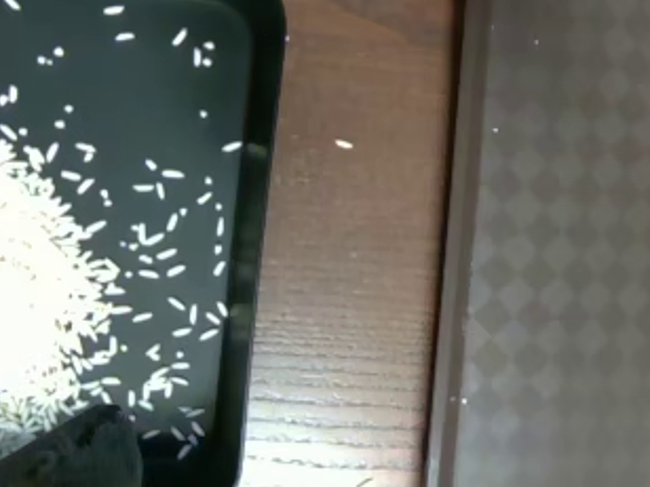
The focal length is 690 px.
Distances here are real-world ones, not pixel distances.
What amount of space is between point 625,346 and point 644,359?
0.01m

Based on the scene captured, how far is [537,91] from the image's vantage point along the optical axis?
261mm

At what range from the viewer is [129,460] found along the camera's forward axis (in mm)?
105

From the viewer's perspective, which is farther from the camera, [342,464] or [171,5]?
[342,464]

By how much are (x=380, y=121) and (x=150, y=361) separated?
0.12m

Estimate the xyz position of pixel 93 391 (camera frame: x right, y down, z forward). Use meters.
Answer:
(-0.079, 0.051, 0.256)

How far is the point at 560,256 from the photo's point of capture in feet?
0.89

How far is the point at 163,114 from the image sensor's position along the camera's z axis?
0.25 meters

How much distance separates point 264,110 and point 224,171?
0.090ft

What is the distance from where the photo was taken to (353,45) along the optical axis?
253 millimetres

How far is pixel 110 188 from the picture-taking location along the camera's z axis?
0.817 ft

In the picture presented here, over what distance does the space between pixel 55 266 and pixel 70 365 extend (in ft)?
0.11

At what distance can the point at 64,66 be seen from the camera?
0.24m

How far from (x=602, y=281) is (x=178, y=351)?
0.17m

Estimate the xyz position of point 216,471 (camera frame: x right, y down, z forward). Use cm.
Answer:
(-3.7, 8.0, 25.6)

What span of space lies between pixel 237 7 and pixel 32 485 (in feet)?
0.63

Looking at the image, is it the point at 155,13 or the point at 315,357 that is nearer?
the point at 155,13

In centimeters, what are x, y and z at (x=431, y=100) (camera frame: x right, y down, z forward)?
(4.1, -5.5, 25.8)

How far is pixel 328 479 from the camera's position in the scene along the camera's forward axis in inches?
10.68

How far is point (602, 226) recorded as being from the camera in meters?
0.27
